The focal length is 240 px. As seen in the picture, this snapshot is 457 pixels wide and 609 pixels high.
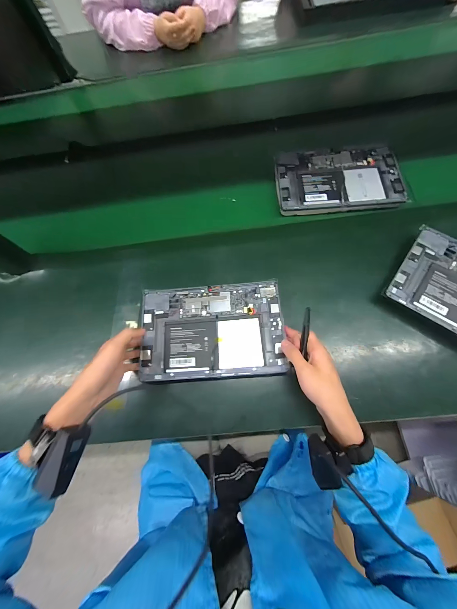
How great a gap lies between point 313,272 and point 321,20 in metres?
1.240

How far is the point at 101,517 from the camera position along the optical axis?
100.8 centimetres

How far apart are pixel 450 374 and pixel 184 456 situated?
516mm

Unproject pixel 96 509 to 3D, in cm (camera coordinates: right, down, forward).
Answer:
(-55.0, 85.7, 101.6)

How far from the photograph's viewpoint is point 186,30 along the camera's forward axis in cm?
76.2

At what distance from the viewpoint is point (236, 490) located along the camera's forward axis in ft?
1.463

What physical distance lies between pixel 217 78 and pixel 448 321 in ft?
4.773

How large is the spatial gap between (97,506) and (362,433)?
1211mm

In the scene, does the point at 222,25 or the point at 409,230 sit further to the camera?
the point at 222,25

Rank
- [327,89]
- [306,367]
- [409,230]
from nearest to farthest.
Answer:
1. [306,367]
2. [409,230]
3. [327,89]

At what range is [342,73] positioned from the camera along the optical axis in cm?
119.8

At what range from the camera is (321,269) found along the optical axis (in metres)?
0.478

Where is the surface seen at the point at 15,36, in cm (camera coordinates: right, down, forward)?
(-64.4, -81.2, 73.7)

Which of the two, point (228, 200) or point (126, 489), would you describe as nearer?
point (228, 200)

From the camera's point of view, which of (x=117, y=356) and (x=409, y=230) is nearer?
(x=117, y=356)

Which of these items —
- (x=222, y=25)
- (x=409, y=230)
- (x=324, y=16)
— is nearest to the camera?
(x=409, y=230)

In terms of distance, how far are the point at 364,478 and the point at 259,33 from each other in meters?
1.536

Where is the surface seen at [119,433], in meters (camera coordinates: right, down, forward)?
(-0.187, 0.222, 0.419)

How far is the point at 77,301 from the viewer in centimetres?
51.7

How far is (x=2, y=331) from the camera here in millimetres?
509

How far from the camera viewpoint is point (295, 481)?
1.485 ft

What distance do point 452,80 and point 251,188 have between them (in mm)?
1567

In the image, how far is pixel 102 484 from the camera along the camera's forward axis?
1.041 m
